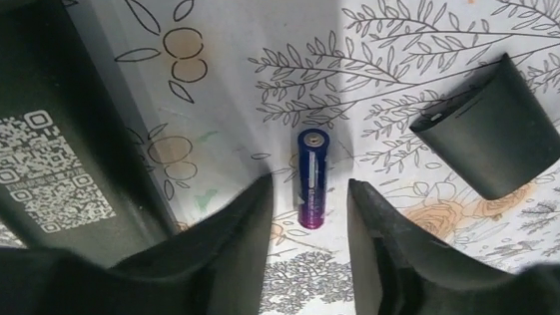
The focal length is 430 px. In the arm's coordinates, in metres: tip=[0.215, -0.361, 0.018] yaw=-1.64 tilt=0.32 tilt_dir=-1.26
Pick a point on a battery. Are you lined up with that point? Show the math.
Battery: pixel (312, 141)
Spot straight below the gripper: (307, 189)
Offset right in the picture ≈ 0.003 m
Offset up in the picture ≈ 0.021 m
Picture right, in the arm's axes = (cos(yaw), sin(yaw)) = (cos(-1.64), sin(-1.64)) = (-0.069, -0.998)
Picture up, in the arm's axes = (-sin(yaw), cos(yaw)) = (0.998, -0.069)
Move = offset right × picture right + offset up × picture up = 0.003 × (-0.069, -0.998) + 0.021 × (0.998, -0.069) = (0.021, -0.004) m
New position = tip + move = (0.215, -0.361) + (0.021, -0.004) = (0.236, -0.365) m
Distance to move = √(0.021² + (-0.004)²) = 0.021 m
Lined up (within 0.02 m)? 0.021 ≥ 0.02, so no
